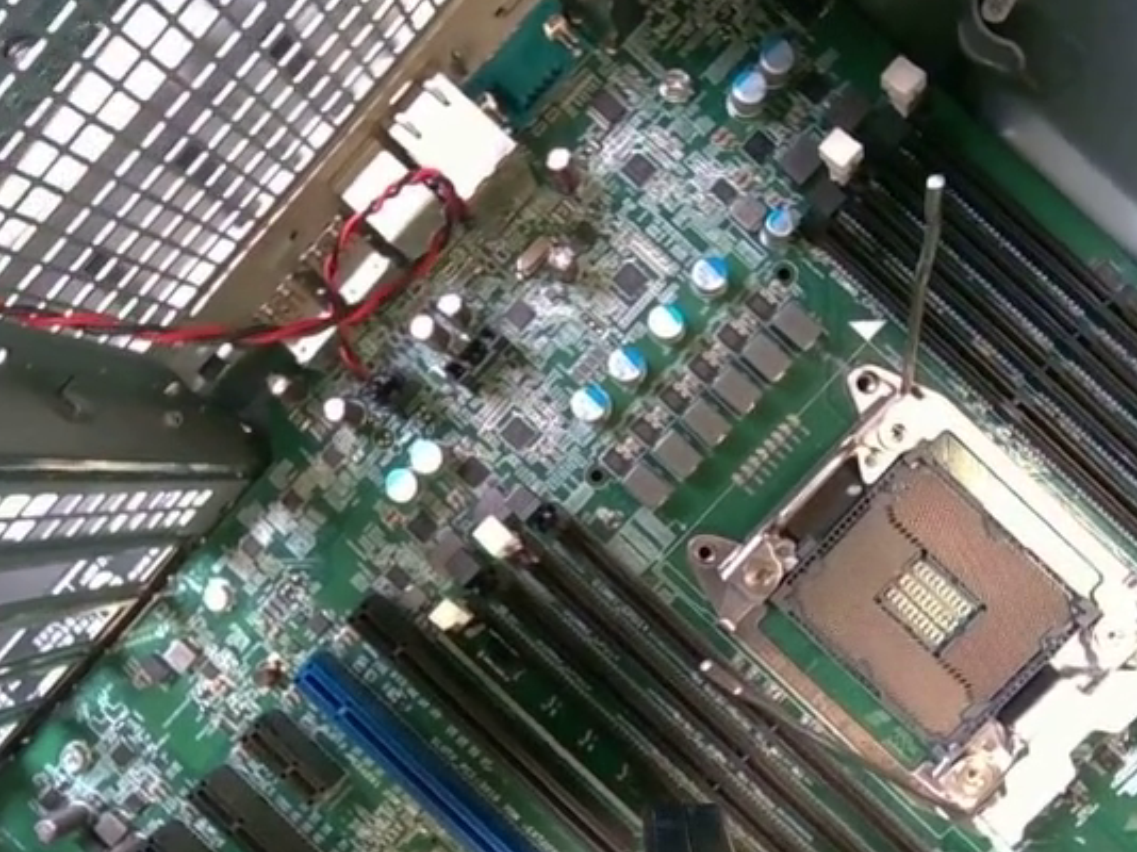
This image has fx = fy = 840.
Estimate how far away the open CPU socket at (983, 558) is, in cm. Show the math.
Real span ≈ 6.4 cm
Endpoints: (868, 682), (1050, 488)
Apparent span = √((1050 − 868)² + (682 − 488)²) = 266 px
Distance from the camera = focal length × real span ÷ apparent span = 840 × 6.4 ÷ 266 = 20.2 cm
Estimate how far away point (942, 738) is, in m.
0.202
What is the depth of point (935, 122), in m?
0.197
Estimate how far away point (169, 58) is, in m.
0.125
